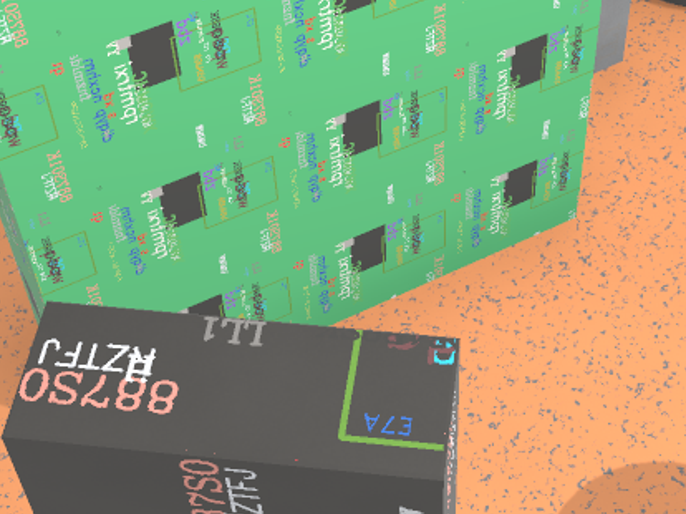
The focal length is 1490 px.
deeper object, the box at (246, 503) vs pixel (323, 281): pixel (323, 281)
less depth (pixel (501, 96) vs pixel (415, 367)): pixel (415, 367)
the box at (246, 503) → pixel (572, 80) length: 245 mm
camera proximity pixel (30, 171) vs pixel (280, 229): pixel (30, 171)
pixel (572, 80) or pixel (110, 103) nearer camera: pixel (110, 103)
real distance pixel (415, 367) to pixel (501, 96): 205 mm
